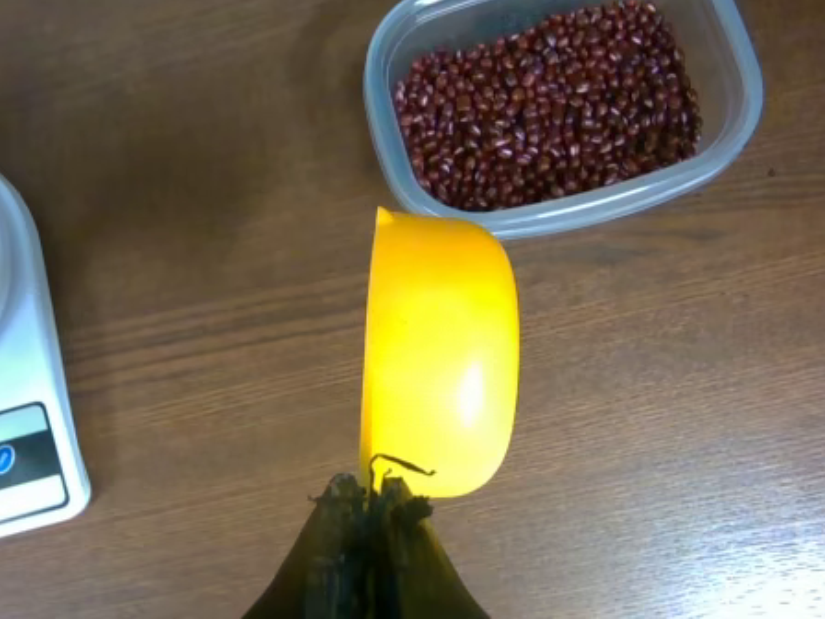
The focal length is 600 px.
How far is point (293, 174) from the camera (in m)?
0.335
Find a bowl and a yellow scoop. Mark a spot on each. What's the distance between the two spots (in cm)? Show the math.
Bowl: pixel (479, 8), depth ≈ 27.4 cm
Yellow scoop: pixel (442, 303), depth ≈ 10.0 cm
Difference across the image ≈ 13.6 cm
Depth difference = 27.4 - 10.0 = 17.4 cm
Straight-line distance = √(difference across the image² + depth difference²) = √(13.6² + 17.4²) = 22.1 cm
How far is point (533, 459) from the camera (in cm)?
30.1
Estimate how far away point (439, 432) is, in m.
0.100
